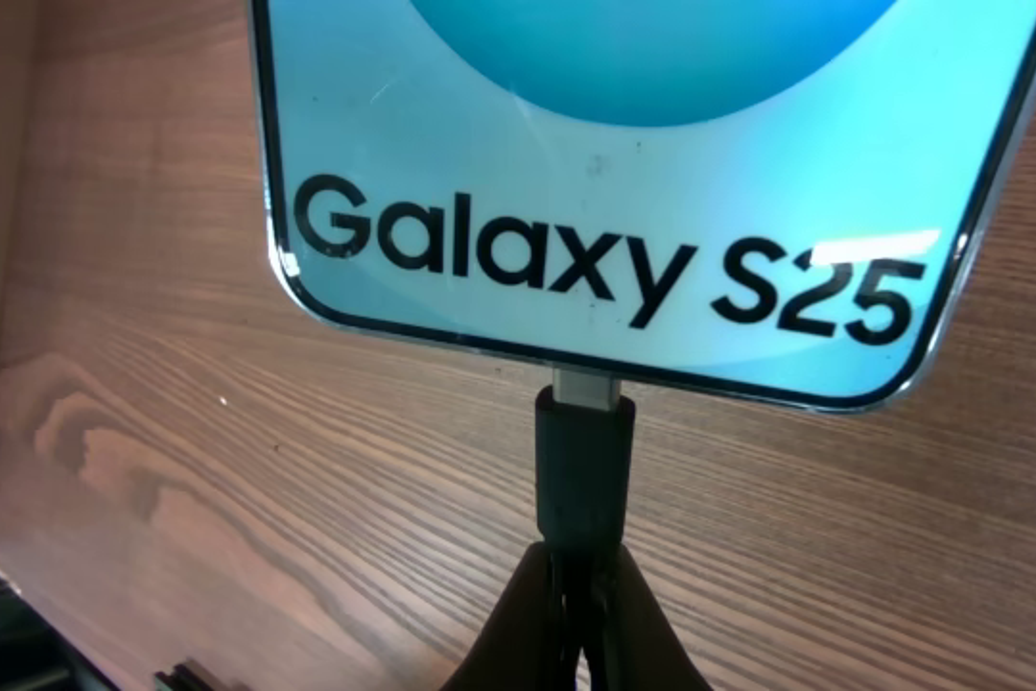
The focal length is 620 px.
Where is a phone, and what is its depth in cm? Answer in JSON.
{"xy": [655, 190], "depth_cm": 5.6}
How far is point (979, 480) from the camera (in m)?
0.22
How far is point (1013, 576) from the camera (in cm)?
21.5
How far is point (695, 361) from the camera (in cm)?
6.0
